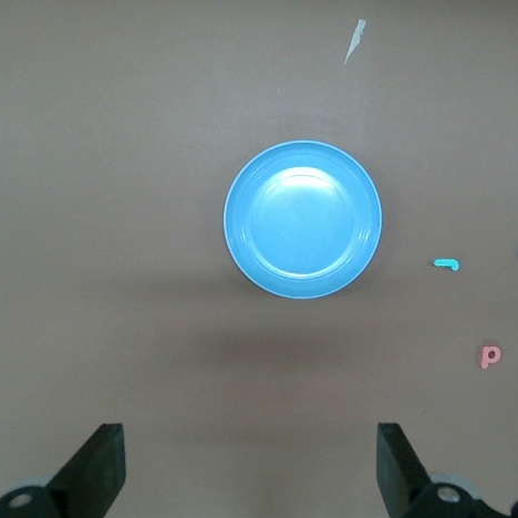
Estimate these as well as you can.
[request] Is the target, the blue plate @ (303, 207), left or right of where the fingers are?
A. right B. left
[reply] A
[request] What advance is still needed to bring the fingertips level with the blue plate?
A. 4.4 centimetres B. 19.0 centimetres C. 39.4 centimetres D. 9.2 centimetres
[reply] C
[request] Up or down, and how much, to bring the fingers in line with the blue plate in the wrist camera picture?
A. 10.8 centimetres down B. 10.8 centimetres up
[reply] B
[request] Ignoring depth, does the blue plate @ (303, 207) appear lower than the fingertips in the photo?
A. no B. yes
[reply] A
